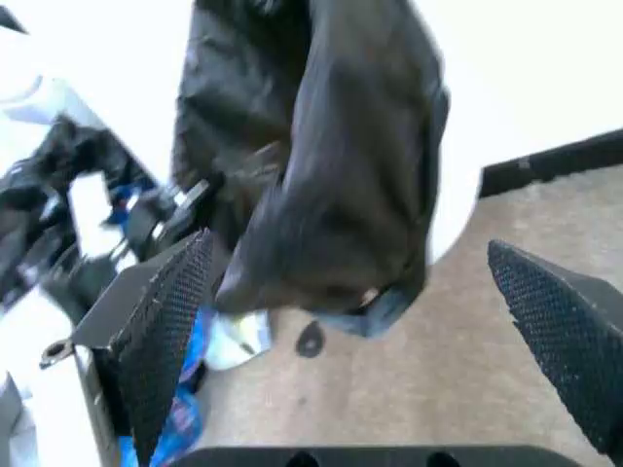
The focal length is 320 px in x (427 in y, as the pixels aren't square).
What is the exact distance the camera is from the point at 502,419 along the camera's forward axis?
0.422 m

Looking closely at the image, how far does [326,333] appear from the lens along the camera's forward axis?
0.639 m

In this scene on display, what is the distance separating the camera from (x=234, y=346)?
2.213ft

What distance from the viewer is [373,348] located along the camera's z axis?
1.873 feet

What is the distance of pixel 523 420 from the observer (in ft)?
1.349

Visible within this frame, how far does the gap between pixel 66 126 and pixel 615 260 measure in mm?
1197

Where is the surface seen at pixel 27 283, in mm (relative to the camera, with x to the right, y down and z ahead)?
(-581, 76, 650)

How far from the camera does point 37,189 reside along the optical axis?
0.670 m

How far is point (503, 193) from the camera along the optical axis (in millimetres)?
582

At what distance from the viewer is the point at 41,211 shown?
0.674 meters

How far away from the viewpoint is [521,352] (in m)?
0.449

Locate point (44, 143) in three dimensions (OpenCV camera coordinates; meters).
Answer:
(-0.713, -0.187, 0.848)

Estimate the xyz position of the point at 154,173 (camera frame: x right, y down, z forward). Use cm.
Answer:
(-38.4, -11.6, 79.1)
